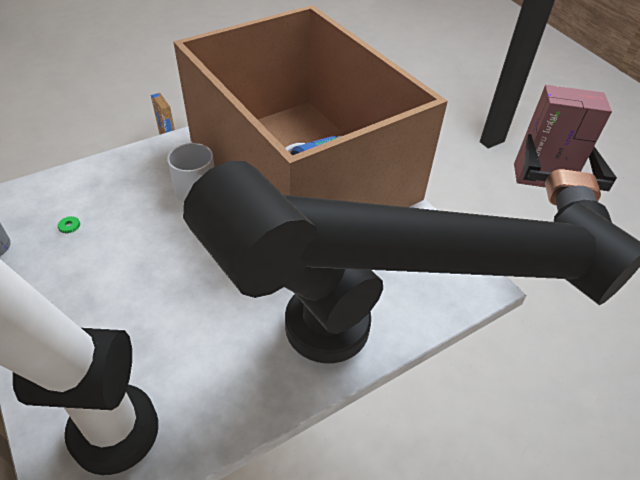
Looking at this photo, is the spot at pixel column 328, row 309 or the mug located at column 188, row 161 farther from where the picture was taken?
[a] the mug located at column 188, row 161
[b] the spot at pixel column 328, row 309
=> [a] the mug located at column 188, row 161
Which one's further back, the spot at pixel column 554, row 282 or the gear located at column 70, row 228?
[a] the gear located at column 70, row 228
[b] the spot at pixel column 554, row 282
=> [b] the spot at pixel column 554, row 282
Tell me the distance between the camera and the spot at pixel column 547, row 169.
[a] 956 millimetres
[b] 456 millimetres
=> [a] 956 millimetres
